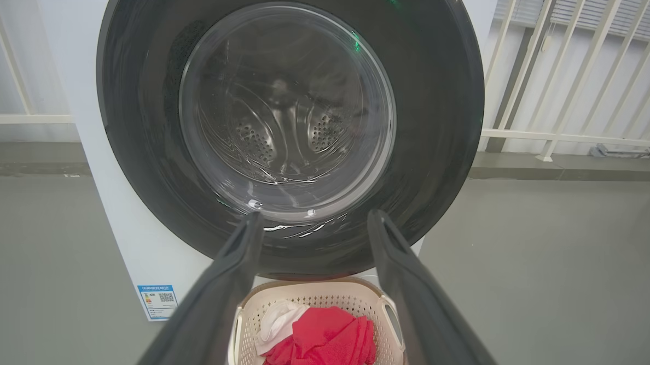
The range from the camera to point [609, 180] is 160.2 centimeters.
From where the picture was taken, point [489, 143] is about 173.5 centimeters away.
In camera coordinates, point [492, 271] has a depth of 84.0 centimeters.
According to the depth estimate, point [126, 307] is 60.7 centimeters from the camera.
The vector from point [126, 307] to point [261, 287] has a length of 37.7 centimeters.
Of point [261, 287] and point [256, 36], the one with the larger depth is point [261, 287].
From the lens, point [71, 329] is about 54.2 centimeters away.
